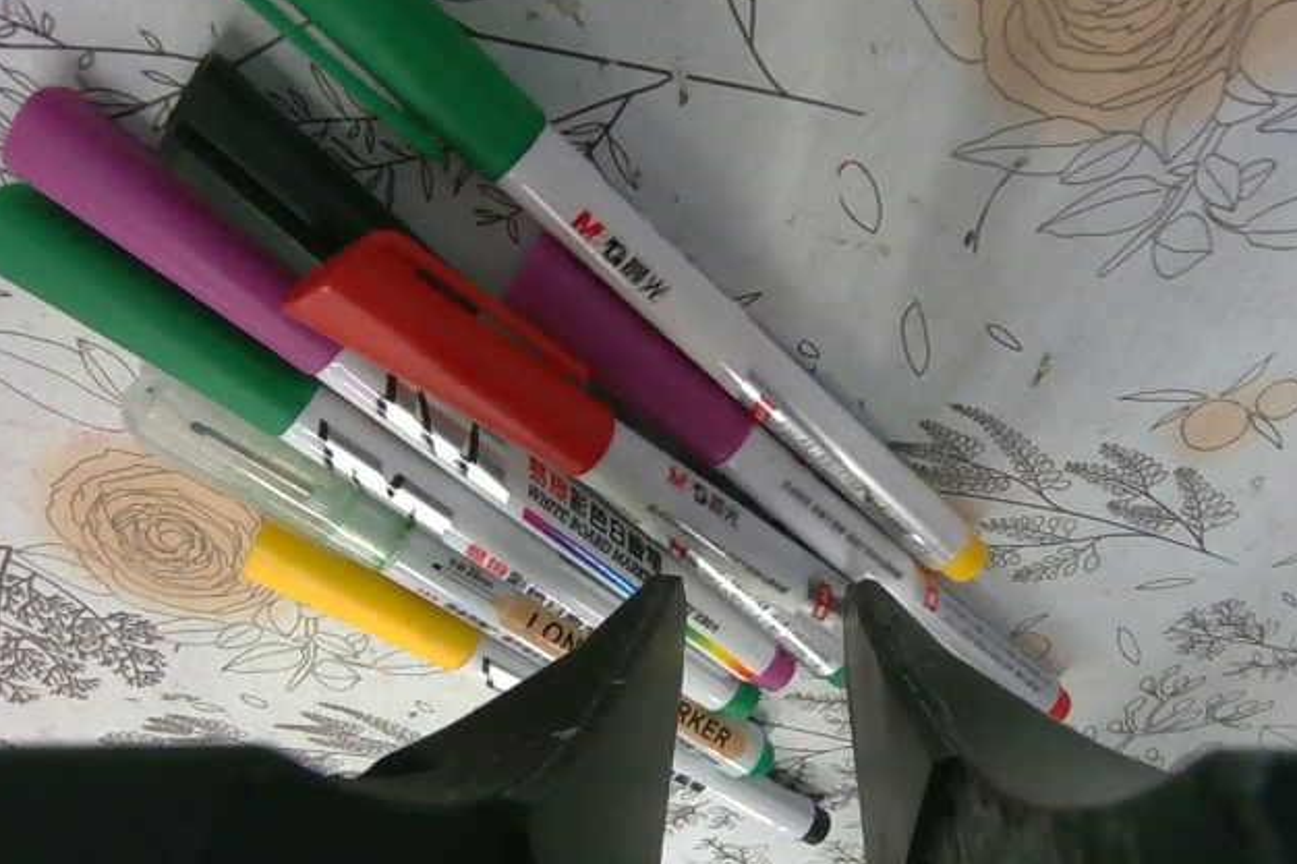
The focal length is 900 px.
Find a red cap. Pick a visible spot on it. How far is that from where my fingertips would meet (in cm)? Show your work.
Where the fingertips would meet: pixel (762, 589), depth ≈ 14.9 cm
Red cap: pixel (382, 297), depth ≈ 10.6 cm
Ahead = object depth − fingertip depth = 10.6 − 14.9 = -4.3 cm
Right of the fingertips ≈ -4.5 cm
Down from the fingertips ≈ -4.0 cm
Distance = √(ahead² + right² + down²) = √((-4.3)² + (-4.5)² + (-4.0)²) = 7.4 cm
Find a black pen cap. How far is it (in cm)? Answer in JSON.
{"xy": [237, 148], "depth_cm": 10.5}
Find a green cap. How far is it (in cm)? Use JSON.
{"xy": [42, 249], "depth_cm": 11.0}
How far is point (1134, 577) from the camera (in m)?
0.173
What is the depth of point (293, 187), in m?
0.108
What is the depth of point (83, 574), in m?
0.159
